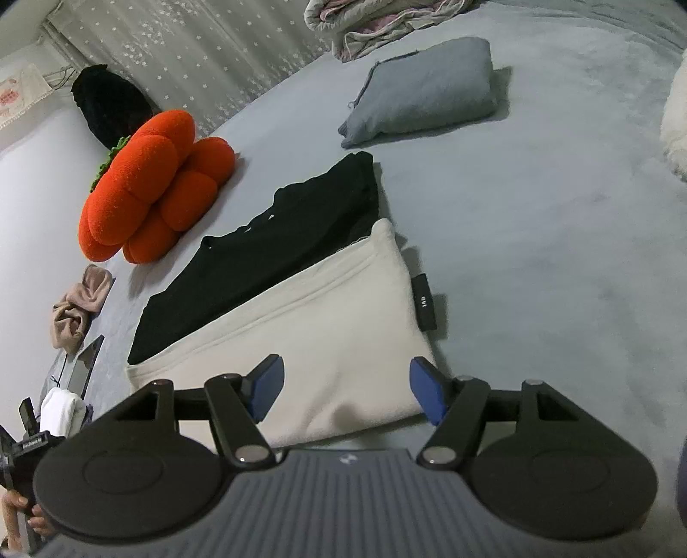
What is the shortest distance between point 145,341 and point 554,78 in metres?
0.609

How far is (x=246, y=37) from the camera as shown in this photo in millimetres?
1694

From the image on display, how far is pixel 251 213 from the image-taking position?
441 millimetres

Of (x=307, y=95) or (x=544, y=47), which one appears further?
(x=307, y=95)

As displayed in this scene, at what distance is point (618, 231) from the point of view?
14.3 centimetres

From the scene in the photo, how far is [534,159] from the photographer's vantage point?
8.47 inches

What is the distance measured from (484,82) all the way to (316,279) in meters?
0.262

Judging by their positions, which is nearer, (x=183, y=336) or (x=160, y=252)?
(x=183, y=336)

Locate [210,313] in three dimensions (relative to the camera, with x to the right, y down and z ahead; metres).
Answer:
(-0.141, 0.029, 0.311)

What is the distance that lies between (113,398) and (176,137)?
47.6 cm

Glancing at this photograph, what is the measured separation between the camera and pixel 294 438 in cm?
18.2

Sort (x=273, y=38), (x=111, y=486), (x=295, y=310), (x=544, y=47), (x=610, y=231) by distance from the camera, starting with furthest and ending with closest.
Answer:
(x=273, y=38) > (x=544, y=47) > (x=295, y=310) > (x=610, y=231) > (x=111, y=486)

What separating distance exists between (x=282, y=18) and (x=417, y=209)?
2.312 meters

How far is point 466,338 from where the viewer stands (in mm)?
172

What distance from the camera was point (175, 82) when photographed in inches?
73.52

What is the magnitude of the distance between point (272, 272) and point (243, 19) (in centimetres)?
236.2

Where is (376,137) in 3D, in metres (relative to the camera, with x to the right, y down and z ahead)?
(0.038, -0.186, 0.372)

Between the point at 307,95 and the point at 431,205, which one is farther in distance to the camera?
the point at 307,95

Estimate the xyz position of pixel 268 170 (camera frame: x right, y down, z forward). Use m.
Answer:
(-0.135, -0.199, 0.518)

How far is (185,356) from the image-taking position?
0.305m

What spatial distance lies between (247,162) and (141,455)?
2.213ft

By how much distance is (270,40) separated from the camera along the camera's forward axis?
1.738 metres

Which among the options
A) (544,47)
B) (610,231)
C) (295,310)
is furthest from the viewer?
(544,47)
